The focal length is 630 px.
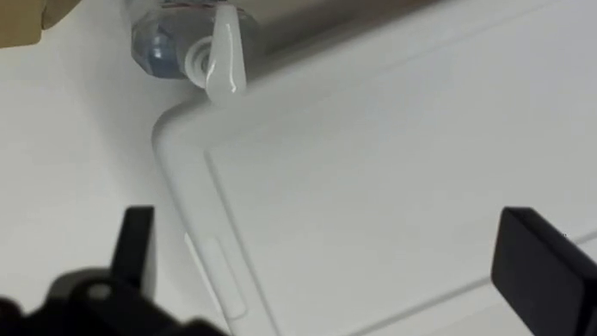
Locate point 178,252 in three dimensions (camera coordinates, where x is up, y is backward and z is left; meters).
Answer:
(-0.067, -0.490, 0.095)

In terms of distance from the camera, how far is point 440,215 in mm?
398

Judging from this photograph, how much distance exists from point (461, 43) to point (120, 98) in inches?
8.93

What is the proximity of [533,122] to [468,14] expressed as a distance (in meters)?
0.082

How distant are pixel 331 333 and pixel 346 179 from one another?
0.351ft

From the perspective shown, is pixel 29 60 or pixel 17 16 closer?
pixel 17 16

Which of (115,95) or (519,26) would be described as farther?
(115,95)

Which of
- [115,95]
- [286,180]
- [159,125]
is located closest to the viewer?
[159,125]

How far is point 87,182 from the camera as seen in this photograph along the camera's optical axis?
451 millimetres

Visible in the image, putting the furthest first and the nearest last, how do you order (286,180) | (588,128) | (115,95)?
(115,95) > (588,128) > (286,180)

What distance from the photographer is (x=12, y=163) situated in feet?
1.406

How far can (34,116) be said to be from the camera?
1.383 ft

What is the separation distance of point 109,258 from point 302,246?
181mm

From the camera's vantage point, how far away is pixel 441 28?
350mm

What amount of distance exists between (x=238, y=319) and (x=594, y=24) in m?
0.263

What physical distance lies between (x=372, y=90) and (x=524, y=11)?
0.091 meters

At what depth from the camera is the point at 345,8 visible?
0.460 meters

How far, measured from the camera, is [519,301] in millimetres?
157

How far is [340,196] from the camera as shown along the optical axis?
14.71 inches

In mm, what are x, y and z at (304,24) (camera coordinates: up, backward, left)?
(103, -455, -3)

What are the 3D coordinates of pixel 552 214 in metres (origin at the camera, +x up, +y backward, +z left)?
(-0.028, -0.419, -0.155)

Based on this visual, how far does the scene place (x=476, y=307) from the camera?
1.419 ft
